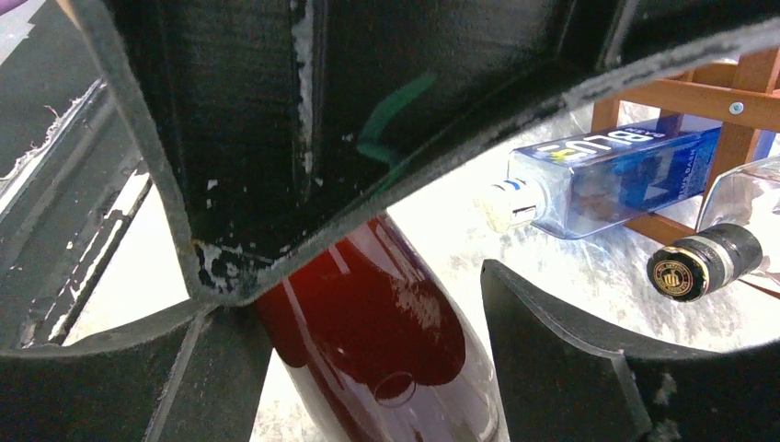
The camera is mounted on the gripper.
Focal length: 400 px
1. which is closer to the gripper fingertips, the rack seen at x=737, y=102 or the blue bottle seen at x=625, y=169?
The blue bottle
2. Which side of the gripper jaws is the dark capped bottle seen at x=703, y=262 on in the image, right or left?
Right
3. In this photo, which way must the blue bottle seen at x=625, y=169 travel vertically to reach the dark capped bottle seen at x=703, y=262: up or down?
Down
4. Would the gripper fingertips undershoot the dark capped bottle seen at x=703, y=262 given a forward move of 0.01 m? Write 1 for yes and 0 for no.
1
